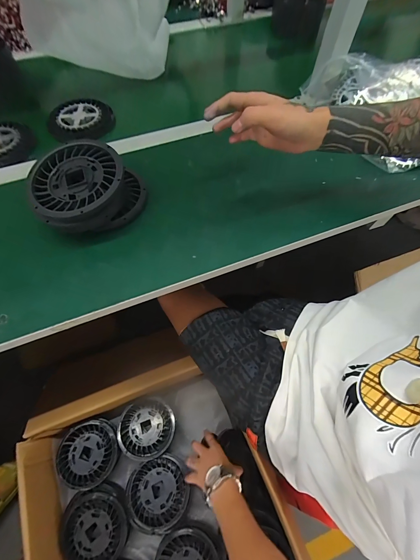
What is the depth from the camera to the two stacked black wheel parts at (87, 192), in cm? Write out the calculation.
Edge pixels: (27, 188), (145, 188)
Actual span across the line of sight ~ 17.7 cm
Span in the image = 145 - 27 = 118 px
Focal length ~ 250 px
Depth = focal length * actual span / span in the image = 250 * 17.7 / 118 = 37.5 cm
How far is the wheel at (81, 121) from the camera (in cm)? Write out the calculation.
Edge pixels: (47, 124), (115, 116)
Actual span across the line of sight ~ 14.2 cm
Span in the image = sqrt((115 - 47)**2 + (124 - 116)**2) = 68 px
Depth = focal length * actual span / span in the image = 250 * 14.2 / 68 = 52.2 cm
